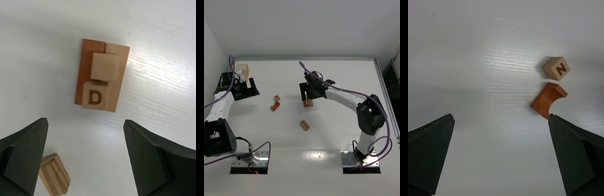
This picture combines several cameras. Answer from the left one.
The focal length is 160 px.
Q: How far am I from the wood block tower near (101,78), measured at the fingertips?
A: 2.4 in.
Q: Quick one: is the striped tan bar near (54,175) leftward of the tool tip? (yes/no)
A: Yes.
